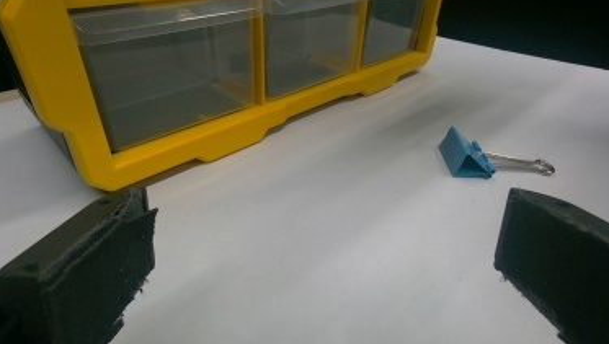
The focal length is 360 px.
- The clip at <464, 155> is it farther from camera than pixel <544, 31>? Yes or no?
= no
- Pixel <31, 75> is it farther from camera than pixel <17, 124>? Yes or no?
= no
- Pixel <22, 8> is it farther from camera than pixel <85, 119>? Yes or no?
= no
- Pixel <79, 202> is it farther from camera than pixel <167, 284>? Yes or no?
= yes
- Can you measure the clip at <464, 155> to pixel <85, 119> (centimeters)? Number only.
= 23.5
